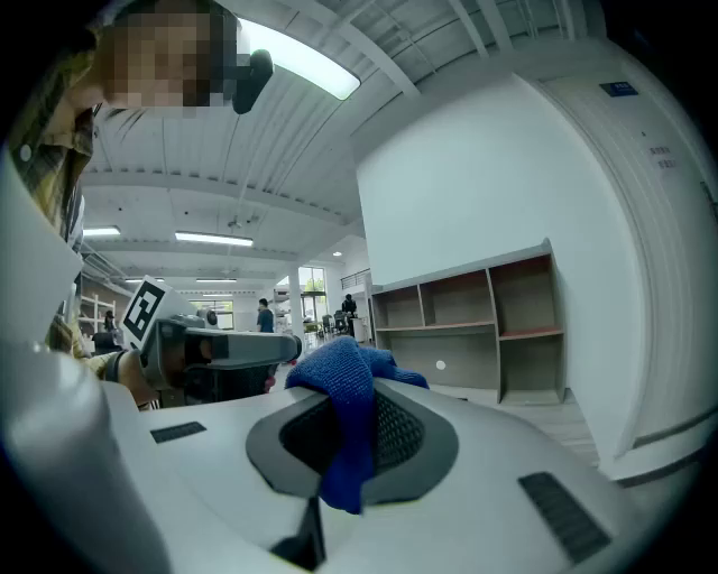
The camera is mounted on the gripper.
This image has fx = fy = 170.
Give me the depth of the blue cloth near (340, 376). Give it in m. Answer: 0.09
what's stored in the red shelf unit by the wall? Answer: the shelf unit is mostly grey, not red, and it looks empty
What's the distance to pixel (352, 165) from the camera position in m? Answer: 1.83
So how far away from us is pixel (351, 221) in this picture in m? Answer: 2.89
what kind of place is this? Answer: a big indoor room, like an office or workshop
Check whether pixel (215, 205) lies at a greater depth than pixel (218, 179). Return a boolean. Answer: true
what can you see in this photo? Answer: there's a blue cloth draped over a white and dark grey surface, an empty shelf unit, a door, a gripper with a black and white marker by it, and a few people.
